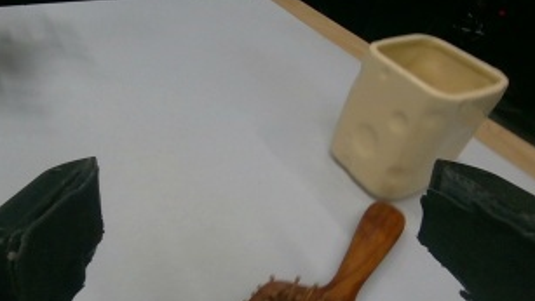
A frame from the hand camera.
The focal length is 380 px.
Q1. I need to know whether the cup is too wide for fingers that open to 0.22 meters. Is it? Return JSON.
A1. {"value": false}

Q2. Identify the direction, left or right, in which the cup must move to be horizontally centred in the picture. Return JSON.
A2. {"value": "left"}

